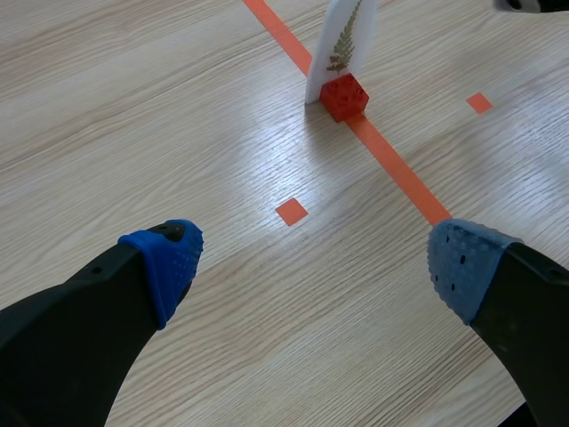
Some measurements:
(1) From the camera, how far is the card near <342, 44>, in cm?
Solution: about 28.1 cm
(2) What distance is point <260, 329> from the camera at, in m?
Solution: about 0.262 m
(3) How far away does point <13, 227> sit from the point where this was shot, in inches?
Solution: about 11.4 in
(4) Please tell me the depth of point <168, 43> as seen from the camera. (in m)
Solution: about 0.358 m
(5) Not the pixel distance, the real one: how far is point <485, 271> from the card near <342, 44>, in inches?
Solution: about 9.6 in
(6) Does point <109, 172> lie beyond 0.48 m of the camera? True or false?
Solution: false
